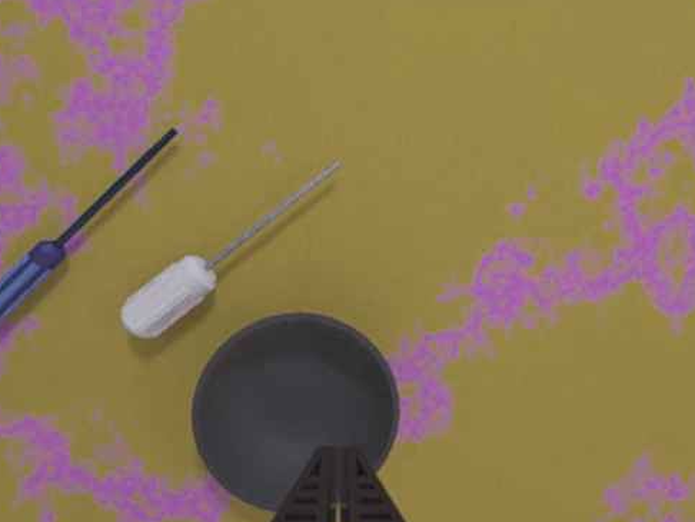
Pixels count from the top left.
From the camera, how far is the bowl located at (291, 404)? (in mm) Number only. 204
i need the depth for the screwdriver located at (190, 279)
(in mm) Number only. 175
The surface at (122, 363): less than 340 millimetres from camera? yes
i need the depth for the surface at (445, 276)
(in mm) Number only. 207
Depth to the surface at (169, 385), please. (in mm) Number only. 202
